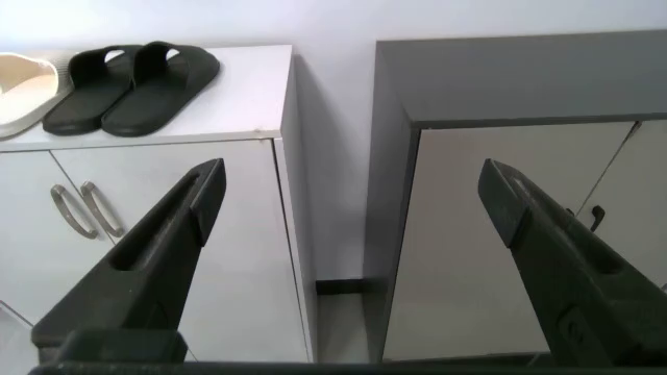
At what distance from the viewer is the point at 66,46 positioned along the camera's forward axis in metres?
0.525

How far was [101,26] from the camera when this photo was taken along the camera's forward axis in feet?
1.686

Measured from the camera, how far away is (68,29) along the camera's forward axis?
51.2cm

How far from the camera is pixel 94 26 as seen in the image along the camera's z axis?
513 mm

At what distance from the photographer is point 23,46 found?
20.43 inches

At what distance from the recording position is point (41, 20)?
0.500m

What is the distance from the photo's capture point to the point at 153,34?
52.9 centimetres

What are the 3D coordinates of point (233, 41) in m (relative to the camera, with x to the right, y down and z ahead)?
(-0.159, -0.238, 0.551)

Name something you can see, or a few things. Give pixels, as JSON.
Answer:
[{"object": "white cabinet", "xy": [261, 198]}]

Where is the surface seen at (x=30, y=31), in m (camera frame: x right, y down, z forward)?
(-0.454, -0.235, 0.509)

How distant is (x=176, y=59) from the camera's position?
1.667 feet
